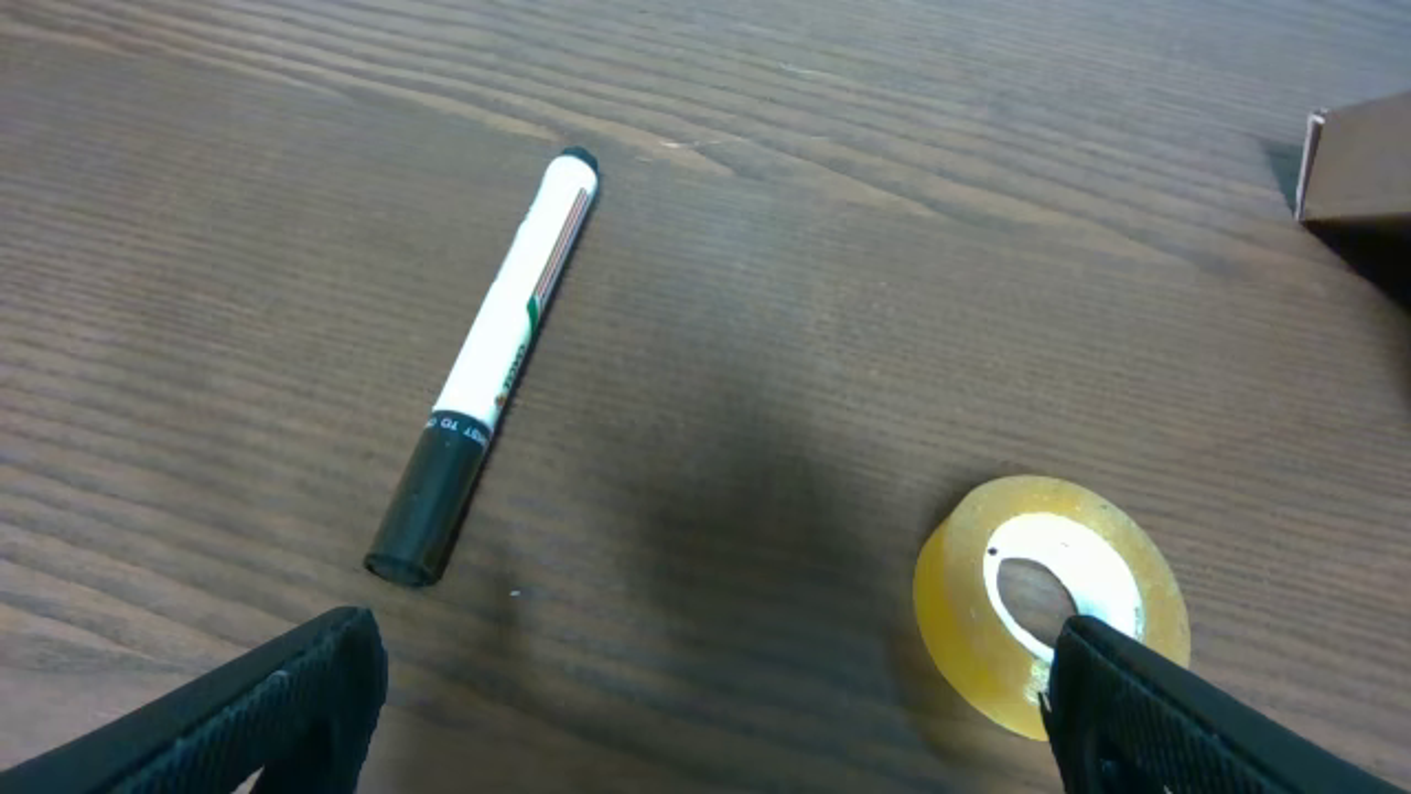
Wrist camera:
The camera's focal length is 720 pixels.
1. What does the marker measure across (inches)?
roughly 0.6 inches
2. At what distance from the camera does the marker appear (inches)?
roughly 6.2 inches
